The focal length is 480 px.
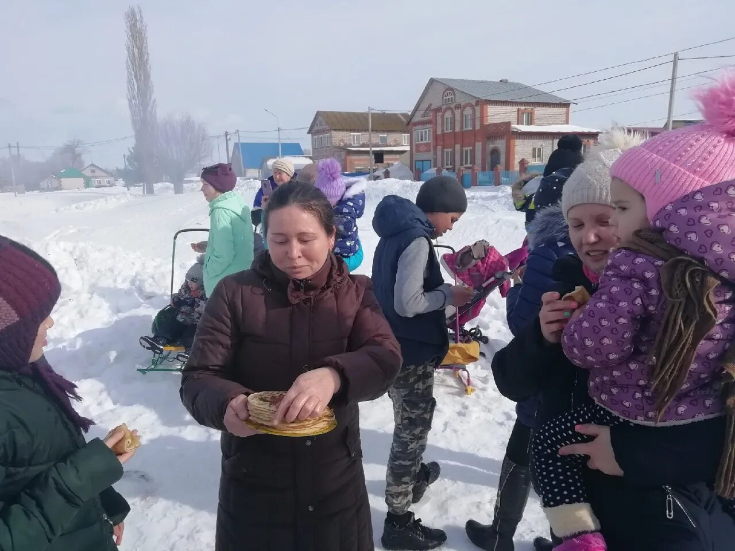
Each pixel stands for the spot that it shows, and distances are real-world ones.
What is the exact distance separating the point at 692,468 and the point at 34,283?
6.96 feet

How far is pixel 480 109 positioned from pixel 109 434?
37.6 m

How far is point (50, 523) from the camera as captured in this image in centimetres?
143

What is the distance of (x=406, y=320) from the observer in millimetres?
3090

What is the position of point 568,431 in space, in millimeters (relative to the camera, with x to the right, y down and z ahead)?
(658, 511, 1580)

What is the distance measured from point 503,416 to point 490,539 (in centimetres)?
166

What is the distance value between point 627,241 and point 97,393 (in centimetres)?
527

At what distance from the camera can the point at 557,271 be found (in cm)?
195

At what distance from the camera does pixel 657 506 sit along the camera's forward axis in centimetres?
139

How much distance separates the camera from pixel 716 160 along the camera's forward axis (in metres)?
1.38

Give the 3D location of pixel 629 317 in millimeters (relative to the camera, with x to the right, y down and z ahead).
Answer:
(724, 115, 1335)

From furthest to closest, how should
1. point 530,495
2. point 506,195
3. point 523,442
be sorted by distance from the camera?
point 506,195 > point 530,495 > point 523,442

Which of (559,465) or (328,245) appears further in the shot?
(328,245)

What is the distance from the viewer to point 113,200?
29156 mm

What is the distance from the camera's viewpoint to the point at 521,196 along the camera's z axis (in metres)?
5.69

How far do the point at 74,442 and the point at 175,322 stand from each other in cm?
419

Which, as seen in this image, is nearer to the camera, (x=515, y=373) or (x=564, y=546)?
(x=564, y=546)

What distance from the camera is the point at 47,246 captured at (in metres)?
9.98

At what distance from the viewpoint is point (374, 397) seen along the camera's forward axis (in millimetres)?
1941

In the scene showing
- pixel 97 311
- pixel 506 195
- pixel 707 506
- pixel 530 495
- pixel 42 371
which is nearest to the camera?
pixel 707 506

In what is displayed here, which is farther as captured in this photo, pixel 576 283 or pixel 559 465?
pixel 576 283

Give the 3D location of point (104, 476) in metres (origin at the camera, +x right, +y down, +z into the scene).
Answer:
(-0.87, 0.67, 1.60)

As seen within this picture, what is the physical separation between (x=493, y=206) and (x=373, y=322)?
1591 centimetres
